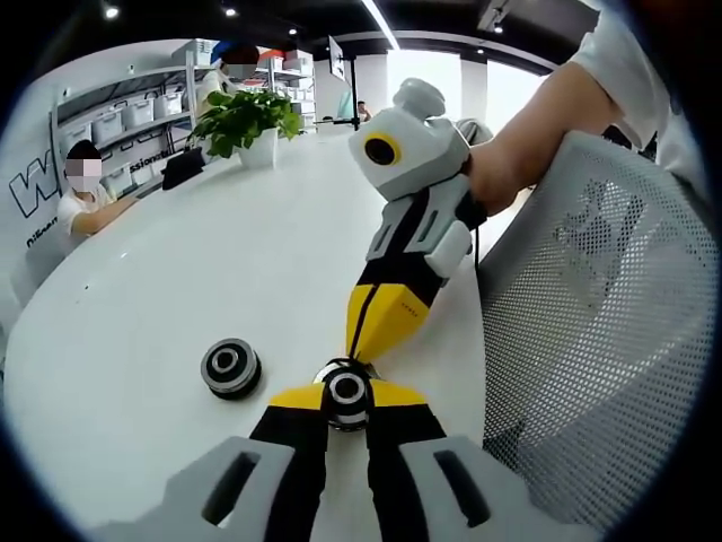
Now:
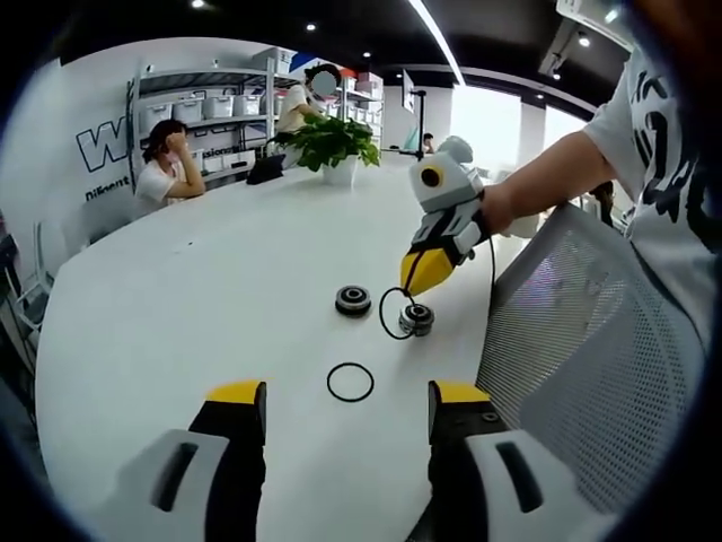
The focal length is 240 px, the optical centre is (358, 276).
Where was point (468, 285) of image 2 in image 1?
hidden
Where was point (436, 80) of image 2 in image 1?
[368, 48]
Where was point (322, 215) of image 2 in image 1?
[225, 209]
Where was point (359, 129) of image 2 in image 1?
[276, 99]
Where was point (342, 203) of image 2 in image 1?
[255, 188]
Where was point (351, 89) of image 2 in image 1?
[278, 69]
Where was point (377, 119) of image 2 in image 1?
[309, 95]
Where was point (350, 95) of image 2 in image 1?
[277, 75]
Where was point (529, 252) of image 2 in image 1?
[531, 216]
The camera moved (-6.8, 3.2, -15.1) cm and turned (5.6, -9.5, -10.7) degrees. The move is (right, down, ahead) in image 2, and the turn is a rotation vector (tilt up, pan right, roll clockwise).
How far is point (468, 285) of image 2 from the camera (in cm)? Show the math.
Same point in image 1: hidden, so can't triangulate
Estimated depth ≈ 35.2 cm
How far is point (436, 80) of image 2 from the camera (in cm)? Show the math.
Same point in image 1: (368, 48)
Lens distortion: too large to triangulate
Estimated depth ≈ 381.6 cm
